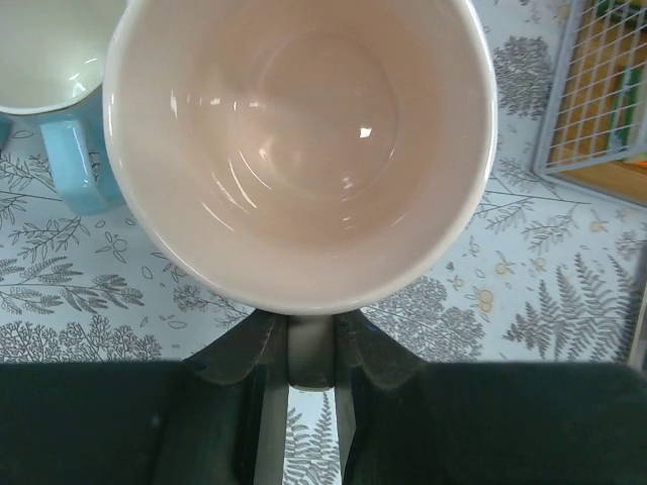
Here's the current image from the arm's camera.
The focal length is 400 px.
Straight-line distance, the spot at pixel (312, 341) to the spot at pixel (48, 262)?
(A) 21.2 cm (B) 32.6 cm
A
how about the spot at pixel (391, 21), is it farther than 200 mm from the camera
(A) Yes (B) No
B
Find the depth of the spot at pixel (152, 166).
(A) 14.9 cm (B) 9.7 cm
B
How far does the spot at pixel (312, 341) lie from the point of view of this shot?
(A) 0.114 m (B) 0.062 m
A
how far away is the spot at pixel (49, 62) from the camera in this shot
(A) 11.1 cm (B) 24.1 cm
B
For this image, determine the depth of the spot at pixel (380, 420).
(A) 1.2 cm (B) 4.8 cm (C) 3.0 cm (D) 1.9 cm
B
